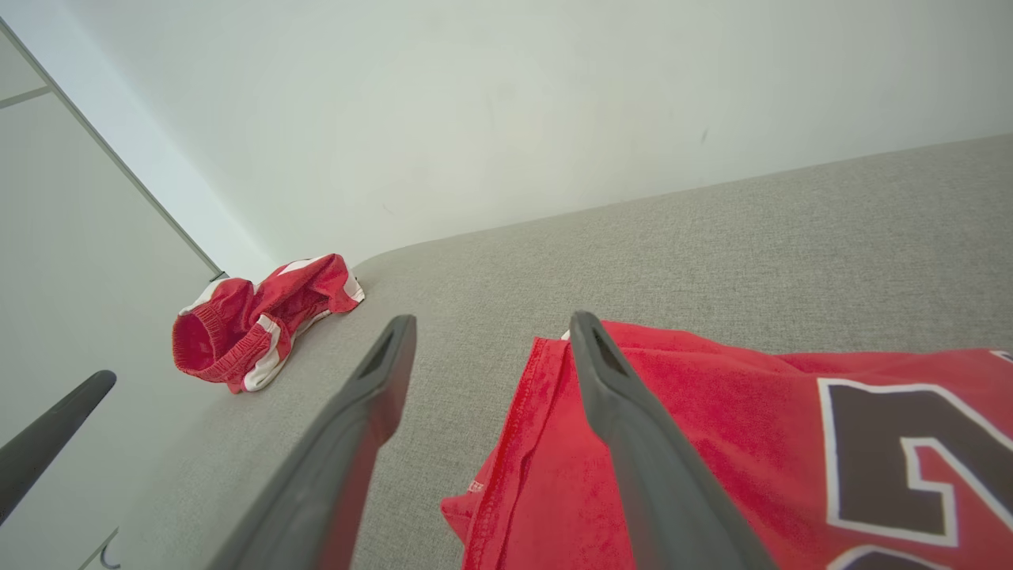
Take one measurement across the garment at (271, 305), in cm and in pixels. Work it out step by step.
Actual span: about 19.4 cm
Edge pixels: (192, 375), (329, 254)
Span in the image = sqrt((329 - 192)^2 + (375 - 254)^2) = 183 px
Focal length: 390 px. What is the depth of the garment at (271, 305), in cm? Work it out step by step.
Distance = focal length * actual span / span in the image = 390 * 19.4 / 183 = 41.3 cm
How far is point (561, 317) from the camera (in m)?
0.278
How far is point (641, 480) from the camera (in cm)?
6.7
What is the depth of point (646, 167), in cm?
52.9
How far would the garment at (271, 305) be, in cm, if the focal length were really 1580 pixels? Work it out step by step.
Distance = focal length * actual span / span in the image = 1580 * 19.4 / 183 = 167.5 cm
